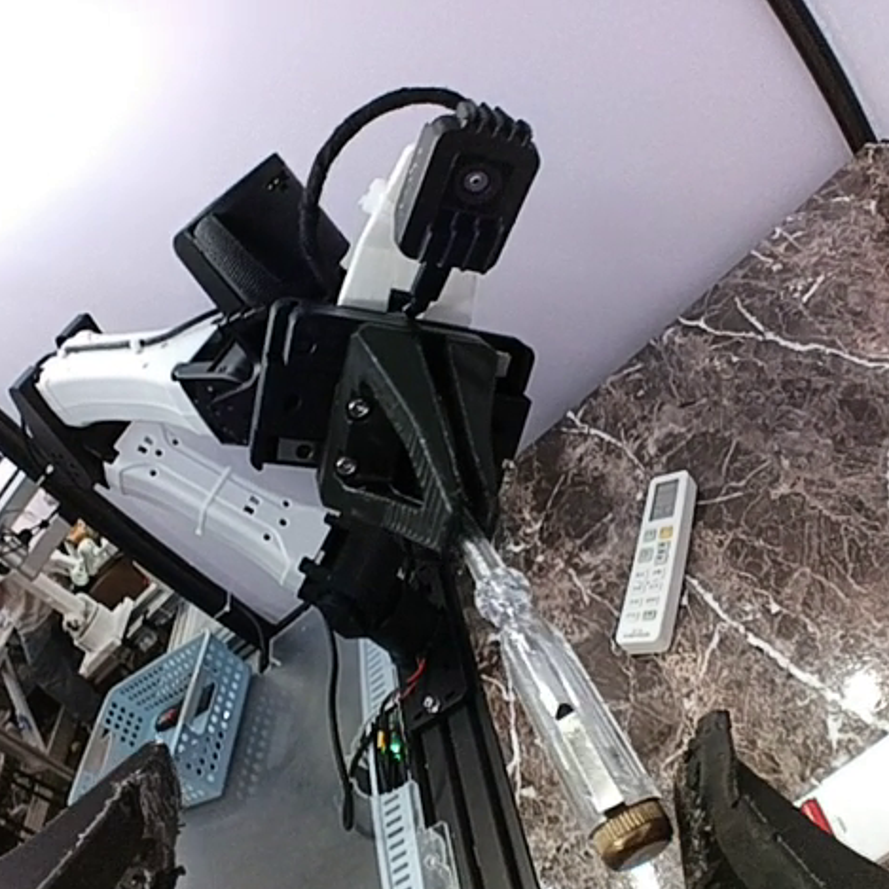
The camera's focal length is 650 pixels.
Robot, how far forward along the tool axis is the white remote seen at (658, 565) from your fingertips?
Roughly 298 millimetres.

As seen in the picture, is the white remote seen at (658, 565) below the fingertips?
No.

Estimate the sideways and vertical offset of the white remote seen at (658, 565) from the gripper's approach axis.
Right: 165 millimetres / down: 174 millimetres.

